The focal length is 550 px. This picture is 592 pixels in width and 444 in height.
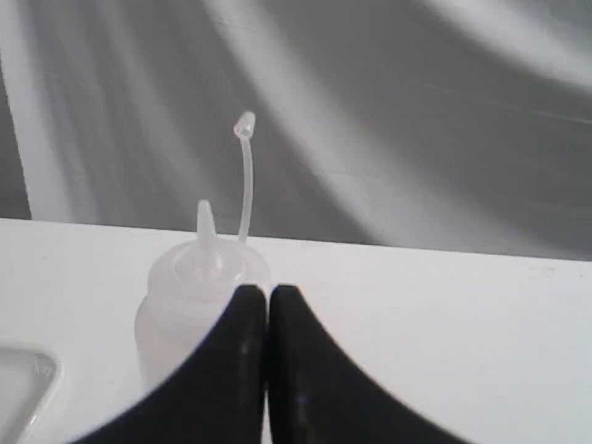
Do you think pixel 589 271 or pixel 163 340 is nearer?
pixel 163 340

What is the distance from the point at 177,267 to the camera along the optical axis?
9.14 inches

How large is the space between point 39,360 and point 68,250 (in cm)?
14.0

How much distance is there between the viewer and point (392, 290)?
509 mm

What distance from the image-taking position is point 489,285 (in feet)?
1.729

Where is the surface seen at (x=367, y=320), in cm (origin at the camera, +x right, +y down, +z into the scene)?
(5.9, 8.3, 47.1)

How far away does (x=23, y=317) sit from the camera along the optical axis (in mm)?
433

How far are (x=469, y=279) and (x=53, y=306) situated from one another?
372mm

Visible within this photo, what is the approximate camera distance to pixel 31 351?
403 mm

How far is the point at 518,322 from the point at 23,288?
42.2 centimetres

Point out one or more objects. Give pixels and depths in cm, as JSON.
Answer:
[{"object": "squeeze bottle", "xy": [178, 302], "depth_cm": 22.0}]

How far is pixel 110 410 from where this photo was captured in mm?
371

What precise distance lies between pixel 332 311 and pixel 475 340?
0.118 meters

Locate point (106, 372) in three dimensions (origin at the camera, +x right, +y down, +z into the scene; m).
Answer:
(-0.137, 0.109, 0.396)

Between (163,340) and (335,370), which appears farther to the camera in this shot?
(163,340)

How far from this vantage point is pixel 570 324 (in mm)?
491

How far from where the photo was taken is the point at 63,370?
0.393 metres
